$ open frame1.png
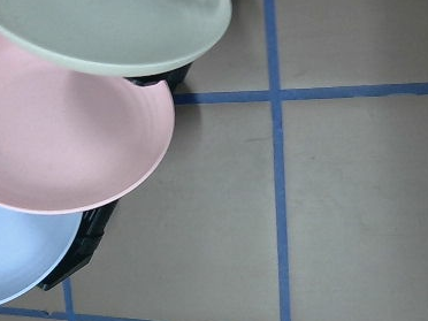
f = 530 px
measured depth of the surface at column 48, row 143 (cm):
46
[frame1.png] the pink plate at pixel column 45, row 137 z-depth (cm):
46
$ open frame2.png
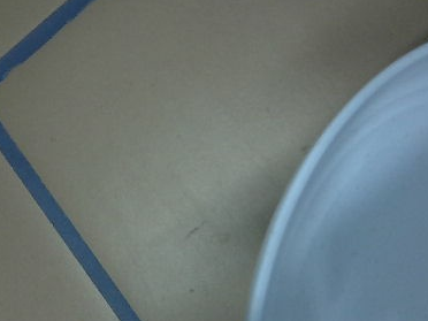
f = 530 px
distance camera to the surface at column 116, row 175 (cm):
28
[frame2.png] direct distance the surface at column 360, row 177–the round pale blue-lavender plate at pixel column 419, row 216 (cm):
3
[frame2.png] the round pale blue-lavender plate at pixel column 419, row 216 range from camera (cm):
19
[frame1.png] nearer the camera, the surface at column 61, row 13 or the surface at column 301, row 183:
surface at column 61, row 13
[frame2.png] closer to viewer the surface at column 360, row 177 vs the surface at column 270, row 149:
surface at column 360, row 177
